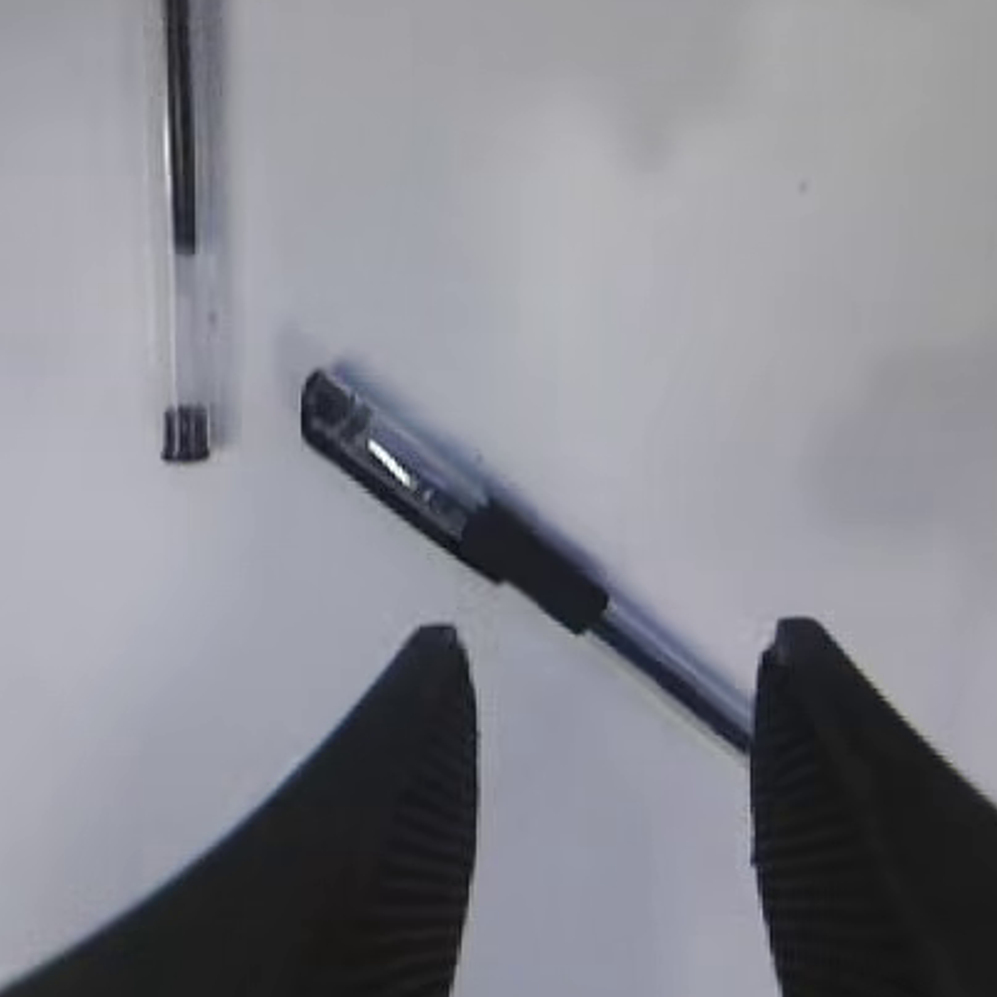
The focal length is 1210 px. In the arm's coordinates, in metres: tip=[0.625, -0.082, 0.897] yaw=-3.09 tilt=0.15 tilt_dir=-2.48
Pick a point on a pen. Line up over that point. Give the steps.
Pen: pixel (405, 470)
Spot straight below the gripper: (528, 355)
Error right in the picture: about -0.023 m
Error up in the picture: about -0.018 m
Picture right, in the arm's axes = (cos(yaw), sin(yaw)) = (cos(-3.09), sin(-3.09)) = (-0.999, -0.052)
Picture up, in the arm's axes = (-sin(yaw), cos(yaw)) = (0.052, -0.999)
Move = error right * picture right + error up * picture up = -0.023 * (-0.999, -0.052) + (-0.018) * (0.052, -0.999) = (0.022, 0.019) m
New position = tip + move = (0.625, -0.082) + (0.022, 0.019) = (0.647, -0.063) m
Distance to move = sqrt(0.022^2 + 0.019^2) = 0.029 m
Lined up to begin with (within 0.02 m)? 0.029 >= 0.02, so no
